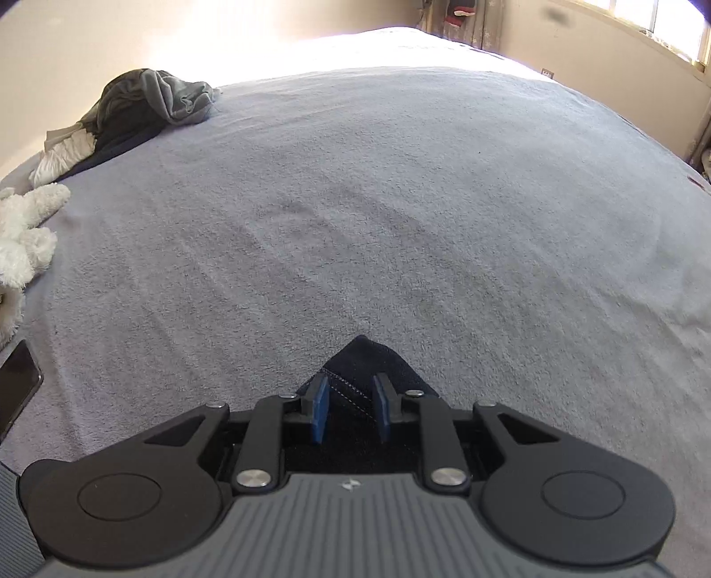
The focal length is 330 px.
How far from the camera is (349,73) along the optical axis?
663 millimetres

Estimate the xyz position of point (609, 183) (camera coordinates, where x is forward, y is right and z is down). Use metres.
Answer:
(0.411, 0.441, -0.203)

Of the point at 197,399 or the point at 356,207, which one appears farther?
the point at 356,207

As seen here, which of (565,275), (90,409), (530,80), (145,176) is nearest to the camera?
(90,409)

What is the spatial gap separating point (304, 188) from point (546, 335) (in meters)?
0.289

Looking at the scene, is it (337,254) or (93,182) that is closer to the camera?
(337,254)

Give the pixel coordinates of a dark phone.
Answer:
[17,387]

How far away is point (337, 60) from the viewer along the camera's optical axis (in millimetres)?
763

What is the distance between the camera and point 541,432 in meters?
0.067

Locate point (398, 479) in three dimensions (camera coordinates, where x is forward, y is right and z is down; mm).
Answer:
(55, 9, 33)

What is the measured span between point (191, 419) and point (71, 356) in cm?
26.9

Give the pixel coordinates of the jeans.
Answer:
(364, 355)

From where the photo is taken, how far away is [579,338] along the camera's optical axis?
9.50 inches

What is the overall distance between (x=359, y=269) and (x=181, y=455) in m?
0.237

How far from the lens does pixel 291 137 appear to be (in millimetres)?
436

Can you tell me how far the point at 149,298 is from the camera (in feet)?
0.870

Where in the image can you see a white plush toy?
[22,240]

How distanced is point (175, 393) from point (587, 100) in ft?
4.394

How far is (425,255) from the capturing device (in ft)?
0.960

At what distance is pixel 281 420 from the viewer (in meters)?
0.082
